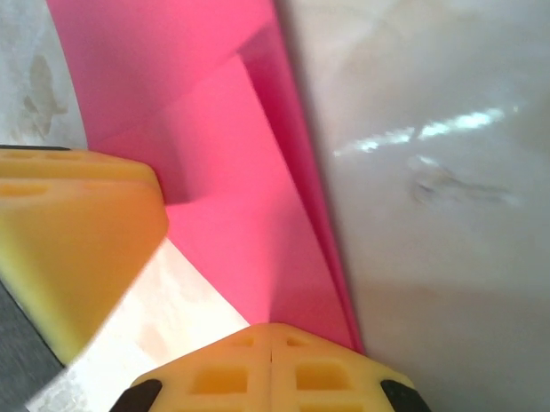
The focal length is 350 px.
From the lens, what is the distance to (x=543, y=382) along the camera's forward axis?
2.19 inches

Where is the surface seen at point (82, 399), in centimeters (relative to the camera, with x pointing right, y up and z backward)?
(-13.6, -13.6, -24.0)

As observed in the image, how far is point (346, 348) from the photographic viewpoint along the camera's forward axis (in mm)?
77

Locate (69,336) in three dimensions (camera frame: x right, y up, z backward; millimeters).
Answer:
(-40, -26, -67)

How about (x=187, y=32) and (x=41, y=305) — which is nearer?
(x=41, y=305)

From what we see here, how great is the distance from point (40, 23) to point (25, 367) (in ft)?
0.413

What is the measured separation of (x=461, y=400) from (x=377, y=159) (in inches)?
1.89

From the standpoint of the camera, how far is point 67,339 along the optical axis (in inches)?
2.62

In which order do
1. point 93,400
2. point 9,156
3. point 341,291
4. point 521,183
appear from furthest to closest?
point 93,400 > point 9,156 > point 341,291 > point 521,183

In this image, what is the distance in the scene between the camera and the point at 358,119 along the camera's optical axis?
6.4cm

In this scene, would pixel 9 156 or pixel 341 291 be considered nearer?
pixel 341 291

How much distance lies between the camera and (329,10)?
62mm

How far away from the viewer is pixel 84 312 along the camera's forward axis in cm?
7.0

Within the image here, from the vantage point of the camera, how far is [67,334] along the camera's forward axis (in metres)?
0.066

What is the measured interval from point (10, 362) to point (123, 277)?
0.025 metres

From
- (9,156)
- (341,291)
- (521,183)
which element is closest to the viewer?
(521,183)

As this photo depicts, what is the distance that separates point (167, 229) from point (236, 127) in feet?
0.122

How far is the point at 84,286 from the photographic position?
7.0cm

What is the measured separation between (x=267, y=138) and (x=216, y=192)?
0.077 ft

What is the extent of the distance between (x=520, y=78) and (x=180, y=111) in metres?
0.074

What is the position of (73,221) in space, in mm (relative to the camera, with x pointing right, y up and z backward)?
(-40, -3, -68)

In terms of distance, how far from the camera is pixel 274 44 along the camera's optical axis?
6.9 centimetres
